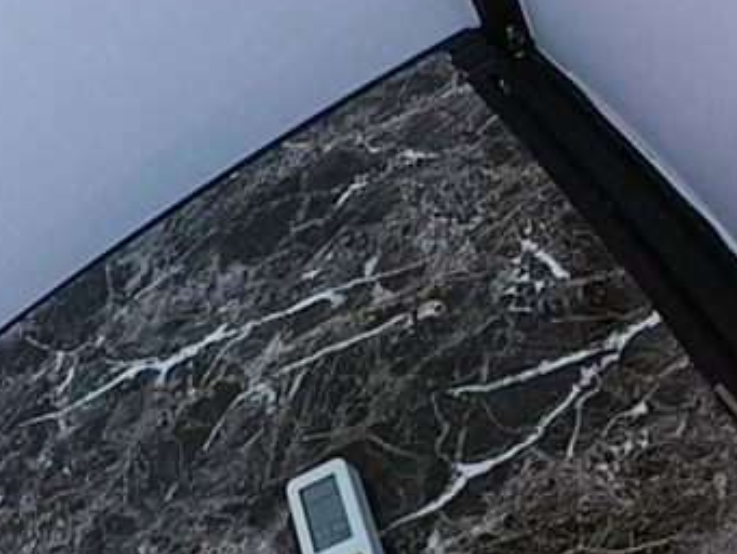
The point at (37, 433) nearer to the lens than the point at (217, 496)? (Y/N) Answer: N
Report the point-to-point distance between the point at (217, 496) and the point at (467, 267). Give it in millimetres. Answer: It's about 197 mm.
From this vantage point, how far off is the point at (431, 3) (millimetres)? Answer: Roughly 573 mm from the viewpoint.
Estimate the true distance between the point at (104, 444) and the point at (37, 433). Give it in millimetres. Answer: It's about 77 mm.
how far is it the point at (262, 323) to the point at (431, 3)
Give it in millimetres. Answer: That's roughly 296 mm.
